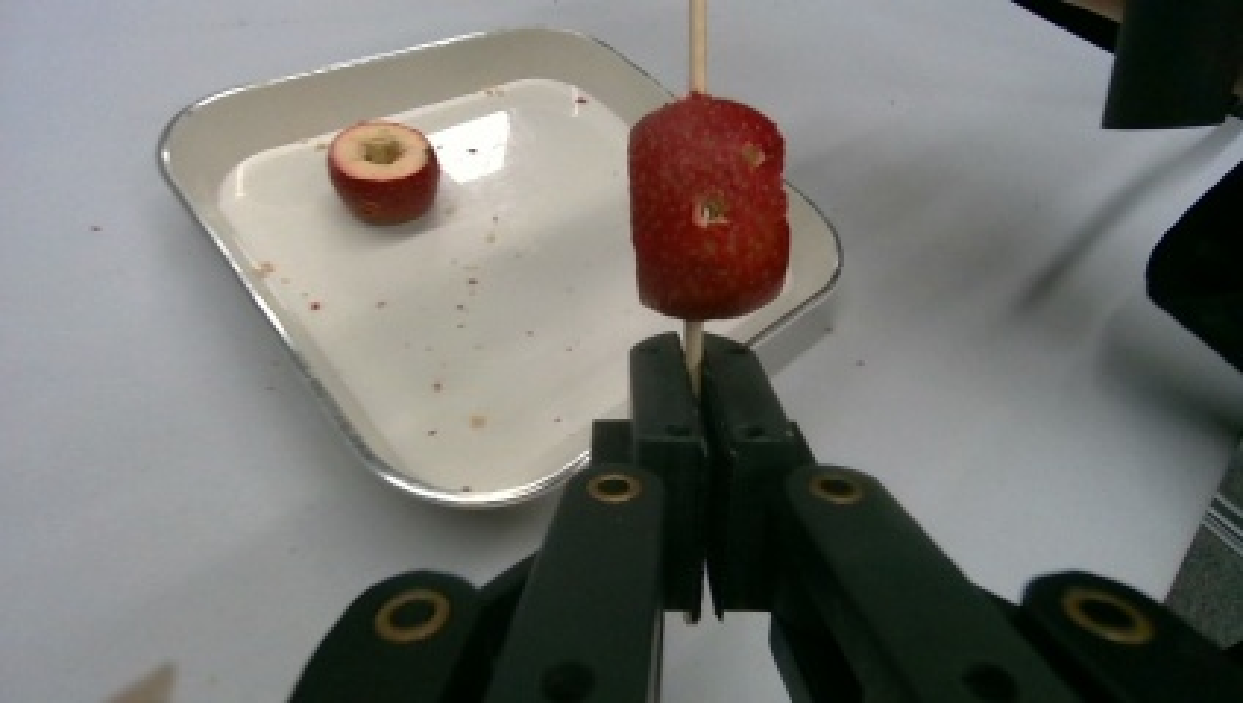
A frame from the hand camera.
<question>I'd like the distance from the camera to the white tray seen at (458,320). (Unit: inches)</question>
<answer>6.5 in</answer>
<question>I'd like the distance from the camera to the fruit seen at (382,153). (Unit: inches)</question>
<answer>7.1 in</answer>
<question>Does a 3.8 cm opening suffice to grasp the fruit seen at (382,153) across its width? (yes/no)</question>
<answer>yes</answer>
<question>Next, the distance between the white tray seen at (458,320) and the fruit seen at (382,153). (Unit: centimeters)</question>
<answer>5.6 cm</answer>
